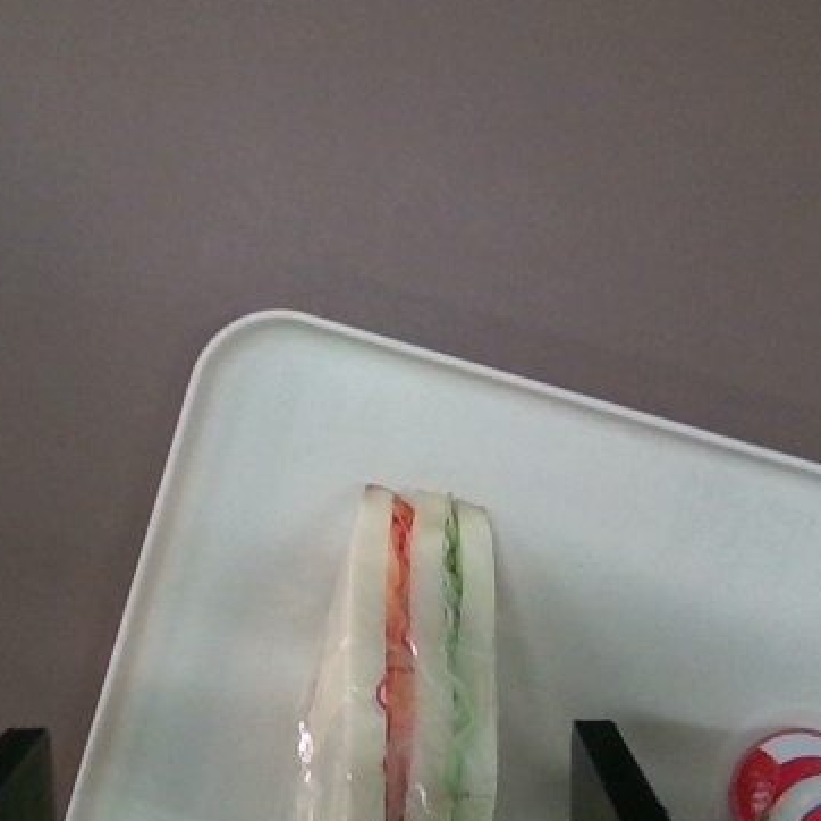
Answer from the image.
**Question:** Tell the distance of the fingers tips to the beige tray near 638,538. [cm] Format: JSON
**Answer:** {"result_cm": 18.1}

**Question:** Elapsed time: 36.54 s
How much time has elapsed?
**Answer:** 36.54 s

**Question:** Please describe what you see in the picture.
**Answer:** A plastic-wrapped sandwich with red and green fillings sits on a pale tray with a rounded corner, on a plain brownish surface, with a red and white object partly in view at the lower right.

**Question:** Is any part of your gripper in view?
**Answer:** Yes, at the bottom edge.

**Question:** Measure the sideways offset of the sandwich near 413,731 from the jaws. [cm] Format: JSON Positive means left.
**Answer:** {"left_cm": -2.5}

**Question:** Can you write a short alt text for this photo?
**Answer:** A wrapped sandwich on a pale tray, with dark gripper tips at the bottom edge.

